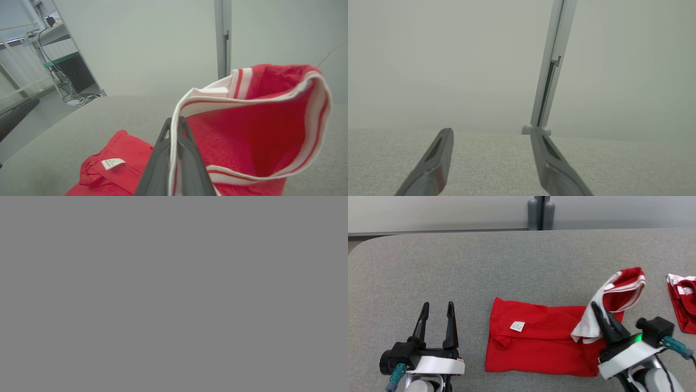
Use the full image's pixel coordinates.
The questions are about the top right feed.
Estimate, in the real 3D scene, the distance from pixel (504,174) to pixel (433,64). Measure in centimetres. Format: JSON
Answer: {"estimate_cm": 50.1}
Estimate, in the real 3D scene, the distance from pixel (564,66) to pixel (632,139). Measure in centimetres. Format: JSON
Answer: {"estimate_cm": 44.0}
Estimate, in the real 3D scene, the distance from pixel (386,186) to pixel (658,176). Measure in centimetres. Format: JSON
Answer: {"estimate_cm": 43.4}
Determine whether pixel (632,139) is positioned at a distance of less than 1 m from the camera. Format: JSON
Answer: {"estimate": true}
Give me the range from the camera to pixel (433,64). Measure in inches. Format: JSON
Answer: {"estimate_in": 25.1}
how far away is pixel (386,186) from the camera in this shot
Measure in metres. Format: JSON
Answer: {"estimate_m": 0.224}
